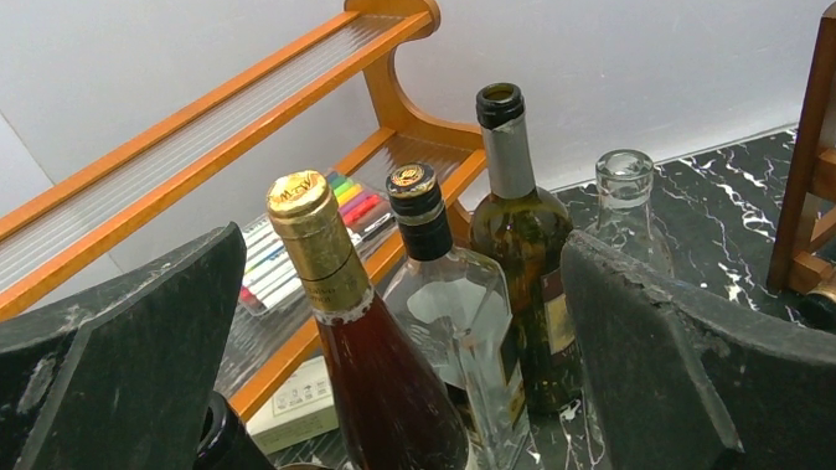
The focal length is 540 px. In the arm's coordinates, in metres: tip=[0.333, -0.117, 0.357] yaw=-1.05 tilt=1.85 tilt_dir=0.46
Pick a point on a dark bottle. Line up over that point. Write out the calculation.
Dark bottle: pixel (520, 218)
Spot straight below the gripper: (446, 398)
Offset right in the image ≈ 0.047 m
Offset up in the image ≈ 0.161 m
Image right, in the arm's axes = (cos(yaw), sin(yaw)) = (cos(-1.05), sin(-1.05)) = (0.498, -0.867)
Image up, in the arm's axes = (-sin(yaw), cos(yaw)) = (0.867, 0.498)
Move = offset right * image right + offset up * image up = 0.047 * (0.498, -0.867) + 0.161 * (0.867, 0.498) = (0.163, 0.039) m
Target = tip + move = (0.333, -0.117) + (0.163, 0.039) = (0.496, -0.078) m
Length of the move = sqrt(0.163^2 + 0.039^2) = 0.168 m
Lined up before the move (within 0.02 m)? 0.168 >= 0.02, so no
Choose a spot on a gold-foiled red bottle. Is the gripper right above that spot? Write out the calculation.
Gold-foiled red bottle: pixel (400, 421)
Spot straight below the gripper: (446, 398)
Offset right in the image ≈ -0.040 m
Offset up in the image ≈ 0.052 m (as if seen from straight overhead; perspective puts the point's pixel below the landing spot)
Image right, in the arm's axes = (cos(yaw), sin(yaw)) = (cos(-1.05), sin(-1.05)) = (0.498, -0.867)
Image up, in the arm's axes = (-sin(yaw), cos(yaw)) = (0.867, 0.498)
Move = offset right * image right + offset up * image up = -0.040 * (0.498, -0.867) + 0.052 * (0.867, 0.498) = (0.025, 0.061) m
Target = tip + move = (0.333, -0.117) + (0.025, 0.061) = (0.358, -0.056) m
Length of the move = sqrt(0.025^2 + 0.061^2) = 0.066 m
Lined up (within 0.02 m)? 0.066 >= 0.02, so no
